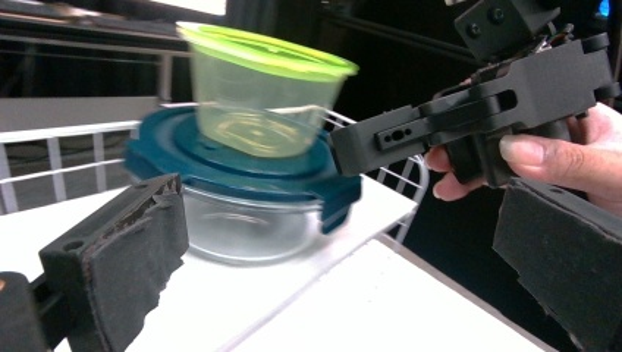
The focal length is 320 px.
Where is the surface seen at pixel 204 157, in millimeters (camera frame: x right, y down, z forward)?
(-59, -10, 178)

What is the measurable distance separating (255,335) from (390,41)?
3.769 ft

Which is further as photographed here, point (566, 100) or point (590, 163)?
point (590, 163)

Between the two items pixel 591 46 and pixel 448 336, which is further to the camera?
pixel 448 336

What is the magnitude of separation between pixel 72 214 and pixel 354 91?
1.25 meters

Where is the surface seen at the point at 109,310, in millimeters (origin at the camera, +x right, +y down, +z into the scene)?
(-39, 27, 62)

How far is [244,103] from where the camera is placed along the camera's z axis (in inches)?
6.81

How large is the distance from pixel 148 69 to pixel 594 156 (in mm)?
1798

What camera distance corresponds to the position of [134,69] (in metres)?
1.56

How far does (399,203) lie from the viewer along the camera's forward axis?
0.34 m

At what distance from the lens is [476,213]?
3.774 feet

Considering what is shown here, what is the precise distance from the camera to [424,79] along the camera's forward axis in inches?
45.39

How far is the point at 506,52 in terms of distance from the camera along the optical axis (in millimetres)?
184

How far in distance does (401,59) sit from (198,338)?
122.4 centimetres

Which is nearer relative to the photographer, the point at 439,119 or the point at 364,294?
the point at 439,119

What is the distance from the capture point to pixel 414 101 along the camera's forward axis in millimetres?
1200

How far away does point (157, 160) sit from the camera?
6.80 inches
